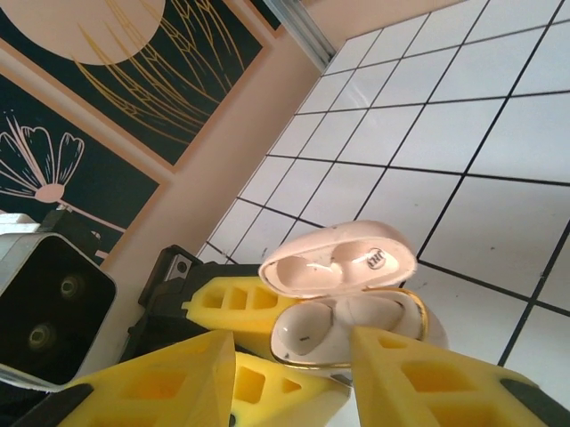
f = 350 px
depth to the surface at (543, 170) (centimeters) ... 29.4
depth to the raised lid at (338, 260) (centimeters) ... 11.2
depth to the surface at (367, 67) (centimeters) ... 60.1
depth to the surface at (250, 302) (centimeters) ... 13.9
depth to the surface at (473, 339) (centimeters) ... 26.0
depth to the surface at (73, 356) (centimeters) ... 12.1
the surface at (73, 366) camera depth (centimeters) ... 12.1
